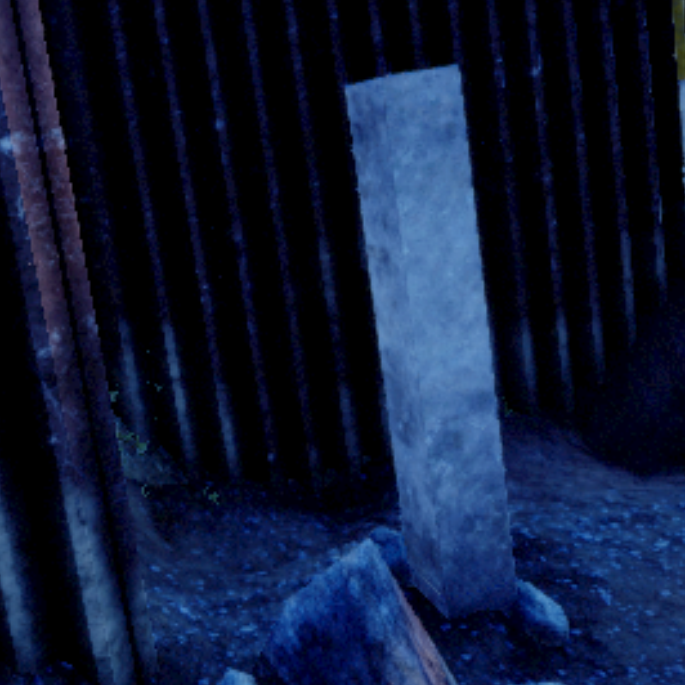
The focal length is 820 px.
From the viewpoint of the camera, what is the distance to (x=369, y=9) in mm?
9563

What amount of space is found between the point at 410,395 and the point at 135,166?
4.23 metres

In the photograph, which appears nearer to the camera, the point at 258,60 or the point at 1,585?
the point at 1,585

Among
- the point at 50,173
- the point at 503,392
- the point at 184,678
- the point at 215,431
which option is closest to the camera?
the point at 50,173

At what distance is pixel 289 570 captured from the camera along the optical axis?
791cm

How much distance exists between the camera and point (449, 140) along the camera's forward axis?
6.19 metres

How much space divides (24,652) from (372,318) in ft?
19.9

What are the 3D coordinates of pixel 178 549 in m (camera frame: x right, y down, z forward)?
(-1.76, 2.15, 8.63)

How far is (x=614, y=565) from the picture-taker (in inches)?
318

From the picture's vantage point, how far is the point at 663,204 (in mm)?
11833

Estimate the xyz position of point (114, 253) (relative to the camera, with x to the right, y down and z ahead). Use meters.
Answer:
(-2.58, -1.00, 8.89)

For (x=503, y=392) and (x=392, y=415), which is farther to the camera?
(x=503, y=392)

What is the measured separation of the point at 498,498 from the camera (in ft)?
22.7

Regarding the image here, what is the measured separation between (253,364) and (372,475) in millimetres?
2101

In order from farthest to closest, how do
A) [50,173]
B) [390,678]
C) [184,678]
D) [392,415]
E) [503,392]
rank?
[503,392], [392,415], [184,678], [50,173], [390,678]

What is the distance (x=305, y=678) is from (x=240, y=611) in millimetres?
3002

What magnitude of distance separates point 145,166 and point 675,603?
6.33 meters

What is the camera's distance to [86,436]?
5.28 meters

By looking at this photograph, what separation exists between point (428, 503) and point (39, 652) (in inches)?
122

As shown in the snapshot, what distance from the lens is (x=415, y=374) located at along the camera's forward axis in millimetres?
6476

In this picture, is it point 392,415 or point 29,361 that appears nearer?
point 29,361

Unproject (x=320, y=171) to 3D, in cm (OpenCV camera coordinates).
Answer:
(-32, -204, 977)

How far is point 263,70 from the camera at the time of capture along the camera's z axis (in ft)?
30.3
